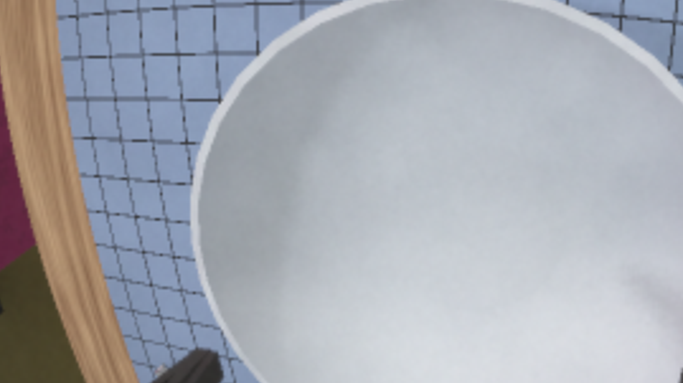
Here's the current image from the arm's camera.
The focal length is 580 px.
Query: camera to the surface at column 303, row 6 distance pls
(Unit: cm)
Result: 19
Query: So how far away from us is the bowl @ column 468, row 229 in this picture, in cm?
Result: 20
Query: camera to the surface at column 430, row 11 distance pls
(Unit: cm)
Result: 15
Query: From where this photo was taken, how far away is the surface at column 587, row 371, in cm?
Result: 19
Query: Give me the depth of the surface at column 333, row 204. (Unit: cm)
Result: 21
